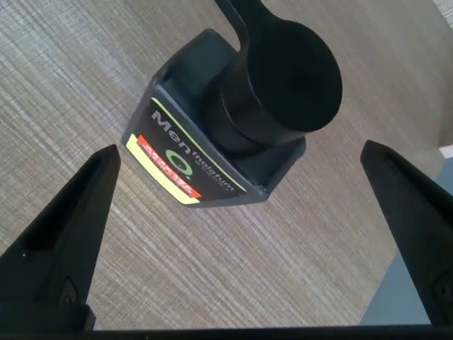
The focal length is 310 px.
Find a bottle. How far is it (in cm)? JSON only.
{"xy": [233, 104], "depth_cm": 9.1}
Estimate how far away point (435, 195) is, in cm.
8.8
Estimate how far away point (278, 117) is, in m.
0.082
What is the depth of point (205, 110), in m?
0.107
